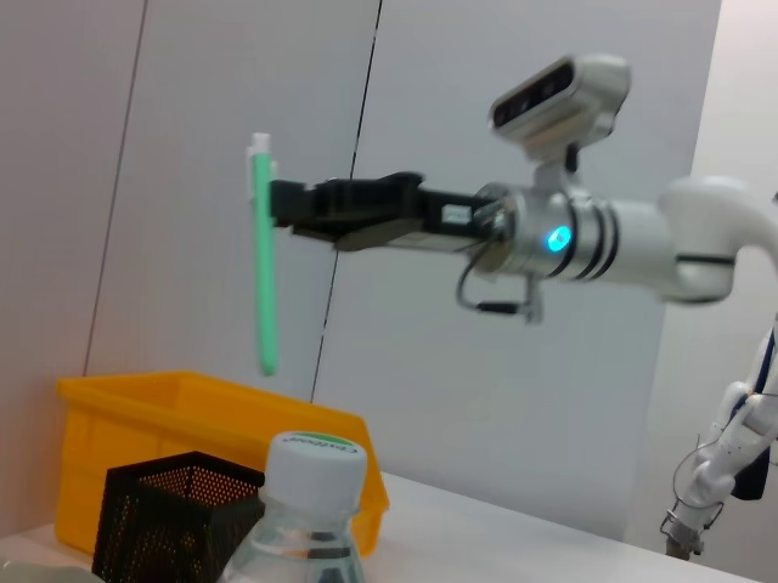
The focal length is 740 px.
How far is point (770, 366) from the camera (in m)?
1.844
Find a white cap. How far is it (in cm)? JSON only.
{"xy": [314, 470], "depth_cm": 22.4}
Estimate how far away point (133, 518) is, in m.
0.384
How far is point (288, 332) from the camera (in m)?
0.874
